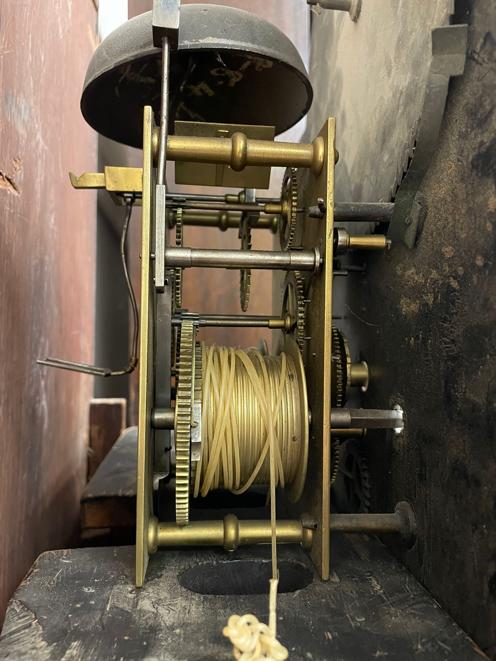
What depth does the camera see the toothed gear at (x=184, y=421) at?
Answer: Around 20 centimetres
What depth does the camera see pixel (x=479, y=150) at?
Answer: Around 18 centimetres
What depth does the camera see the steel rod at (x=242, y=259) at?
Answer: Around 22 centimetres
